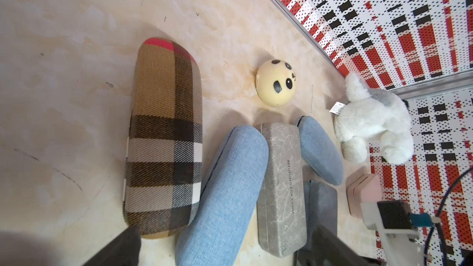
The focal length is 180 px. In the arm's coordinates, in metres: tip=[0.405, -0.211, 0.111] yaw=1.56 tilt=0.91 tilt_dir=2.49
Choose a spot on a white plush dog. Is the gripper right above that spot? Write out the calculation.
White plush dog: pixel (373, 126)
Spot straight below the gripper: (180, 215)
Error right in the picture ≈ 0.405 m
Error up in the picture ≈ 0.122 m
Picture right, in the arm's axes = (cos(yaw), sin(yaw)) = (cos(1.56), sin(1.56)) = (0.011, 1.000)
Picture up, in the arm's axes = (-sin(yaw), cos(yaw)) = (-1.000, 0.011)
Move = error right × picture right + error up × picture up = 0.405 × (0.011, 1.000) + 0.122 × (-1.000, 0.011) = (-0.118, 0.406) m
New position = tip + move = (0.405, -0.211) + (-0.118, 0.406) = (0.287, 0.195) m
Length of the move = √((-0.118)² + 0.406²) = 0.423 m
Lined up (within 0.02 m)? 0.423 ≥ 0.02, so no
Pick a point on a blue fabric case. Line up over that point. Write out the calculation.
Blue fabric case: pixel (223, 196)
Spot straight below the gripper: (180, 215)
Error right in the picture ≈ 0.044 m
Error up in the picture ≈ 0.010 m
Picture right, in the arm's axes = (cos(yaw), sin(yaw)) = (cos(1.56), sin(1.56)) = (0.011, 1.000)
Picture up, in the arm's axes = (-sin(yaw), cos(yaw)) = (-1.000, 0.011)
Move = error right × picture right + error up × picture up = 0.044 × (0.011, 1.000) + 0.010 × (-1.000, 0.011) = (-0.010, 0.044) m
New position = tip + move = (0.405, -0.211) + (-0.010, 0.044) = (0.395, -0.167) m
Length of the move = √((-0.010)² + 0.044²) = 0.045 m
Lined up before moving (within 0.02 m)? 0.045 ≥ 0.02, so no
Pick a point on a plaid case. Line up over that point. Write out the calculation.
Plaid case: pixel (163, 142)
Spot straight below the gripper: (180, 215)
Error right in the picture ≈ -0.018 m
Error up in the picture ≈ 0.053 m
Picture right, in the arm's axes = (cos(yaw), sin(yaw)) = (cos(1.56), sin(1.56)) = (0.011, 1.000)
Picture up, in the arm's axes = (-sin(yaw), cos(yaw)) = (-1.000, 0.011)
Move = error right × picture right + error up × picture up = -0.018 × (0.011, 1.000) + 0.053 × (-1.000, 0.011) = (-0.053, -0.017) m
New position = tip + move = (0.405, -0.211) + (-0.053, -0.017) = (0.352, -0.228) m
Length of the move = √((-0.053)² + (-0.017)²) = 0.056 m
Lined up before moving (within 0.02 m)? 0.056 ≥ 0.02, so no
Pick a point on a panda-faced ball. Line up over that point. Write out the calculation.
Panda-faced ball: pixel (275, 82)
Spot straight below the gripper: (180, 215)
Error right in the picture ≈ 0.132 m
Error up in the picture ≈ 0.147 m
Picture right, in the arm's axes = (cos(yaw), sin(yaw)) = (cos(1.56), sin(1.56)) = (0.011, 1.000)
Picture up, in the arm's axes = (-sin(yaw), cos(yaw)) = (-1.000, 0.011)
Move = error right × picture right + error up × picture up = 0.132 × (0.011, 1.000) + 0.147 × (-1.000, 0.011) = (-0.146, 0.134) m
New position = tip + move = (0.405, -0.211) + (-0.146, 0.134) = (0.259, -0.077) m
Length of the move = √((-0.146)² + 0.134²) = 0.198 m
Lined up before moving (within 0.02 m)? 0.198 ≥ 0.02, so no
